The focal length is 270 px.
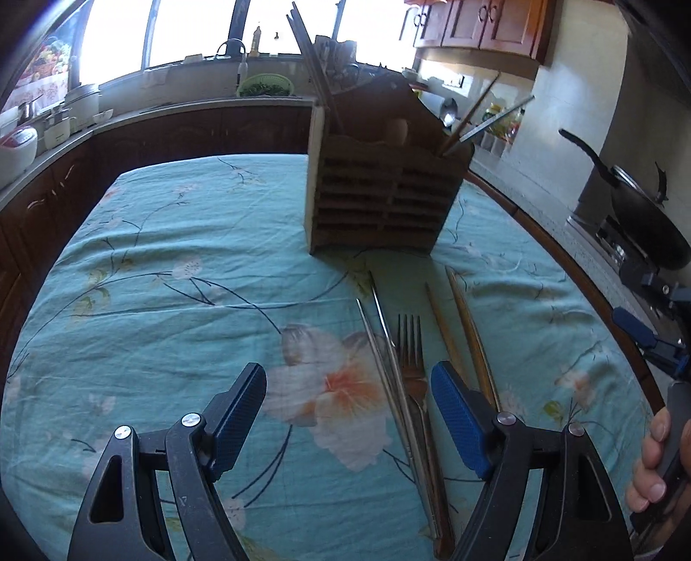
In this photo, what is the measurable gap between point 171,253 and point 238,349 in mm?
144

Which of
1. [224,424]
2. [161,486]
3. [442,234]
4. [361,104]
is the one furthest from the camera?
[442,234]

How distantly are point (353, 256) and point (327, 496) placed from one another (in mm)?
223

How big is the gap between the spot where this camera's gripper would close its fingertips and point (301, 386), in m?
0.060

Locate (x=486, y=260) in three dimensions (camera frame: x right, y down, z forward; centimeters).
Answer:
(19.2, -4.9, 33.8)

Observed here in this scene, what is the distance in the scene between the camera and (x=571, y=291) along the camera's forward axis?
34.6cm

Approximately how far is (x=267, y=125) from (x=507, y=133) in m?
1.082

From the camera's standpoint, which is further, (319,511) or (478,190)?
(478,190)

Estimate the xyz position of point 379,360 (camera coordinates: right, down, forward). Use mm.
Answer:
(24, 49, 200)

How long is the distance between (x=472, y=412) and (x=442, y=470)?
0.105 metres

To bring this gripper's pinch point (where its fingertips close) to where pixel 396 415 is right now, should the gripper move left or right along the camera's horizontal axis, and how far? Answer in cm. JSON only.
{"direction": "right", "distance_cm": 3.4}

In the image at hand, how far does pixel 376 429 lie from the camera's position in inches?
6.35

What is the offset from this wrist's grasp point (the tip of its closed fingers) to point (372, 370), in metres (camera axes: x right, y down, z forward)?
(0.019, 0.020, 0.063)

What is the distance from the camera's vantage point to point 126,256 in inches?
8.63

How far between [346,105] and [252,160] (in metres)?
0.283

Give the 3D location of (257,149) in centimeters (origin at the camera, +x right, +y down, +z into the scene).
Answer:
(-42.5, -68.7, 108.0)

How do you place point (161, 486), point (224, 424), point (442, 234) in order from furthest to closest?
1. point (442, 234)
2. point (161, 486)
3. point (224, 424)

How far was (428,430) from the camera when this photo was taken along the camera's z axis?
0.165m

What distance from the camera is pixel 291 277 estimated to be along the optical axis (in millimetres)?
245

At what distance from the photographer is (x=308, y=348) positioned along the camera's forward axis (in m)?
0.196

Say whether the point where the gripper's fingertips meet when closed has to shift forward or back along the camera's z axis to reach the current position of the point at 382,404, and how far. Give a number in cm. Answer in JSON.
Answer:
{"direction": "forward", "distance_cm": 4.4}

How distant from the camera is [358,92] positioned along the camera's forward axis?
0.213 meters

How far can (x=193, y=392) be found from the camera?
0.151m

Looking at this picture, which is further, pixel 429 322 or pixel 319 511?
pixel 429 322

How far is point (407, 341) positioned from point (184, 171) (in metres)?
0.456

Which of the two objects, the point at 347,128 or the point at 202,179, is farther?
the point at 202,179

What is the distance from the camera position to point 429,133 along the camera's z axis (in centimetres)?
25.6
